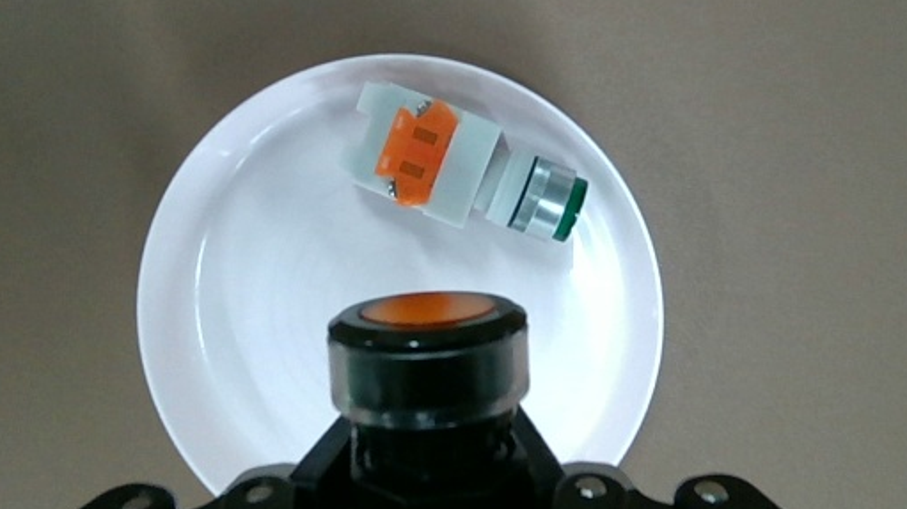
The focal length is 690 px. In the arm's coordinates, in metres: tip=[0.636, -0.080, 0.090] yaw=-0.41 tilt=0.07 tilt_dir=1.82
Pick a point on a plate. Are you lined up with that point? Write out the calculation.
Plate: pixel (267, 240)
Where the gripper would land: (436, 429)
Error right in the picture ~ -0.072 m
Error up in the picture ~ 0.032 m
Picture right, in the arm's axes = (cos(yaw), sin(yaw)) = (cos(-0.41), sin(-0.41)) = (0.917, -0.399)
Picture up, in the arm's axes = (-sin(yaw), cos(yaw)) = (0.399, 0.917)
Move = error right * picture right + error up * picture up = -0.072 * (0.917, -0.399) + 0.032 * (0.399, 0.917) = (-0.053, 0.058) m
Target = tip + move = (0.636, -0.080) + (-0.053, 0.058) = (0.583, -0.022) m
Length of the move = sqrt((-0.053)**2 + 0.058**2) = 0.079 m
Lined up (within 0.02 m)? 0.079 >= 0.02, so no
